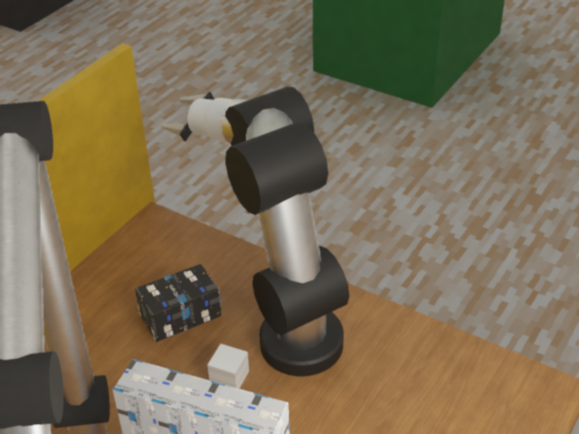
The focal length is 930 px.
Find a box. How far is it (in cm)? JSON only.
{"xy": [178, 302], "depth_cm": 150.9}
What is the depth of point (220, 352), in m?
1.449
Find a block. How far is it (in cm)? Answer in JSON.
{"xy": [229, 366], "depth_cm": 142.6}
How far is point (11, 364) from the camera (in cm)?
80.4
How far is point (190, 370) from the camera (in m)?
1.483
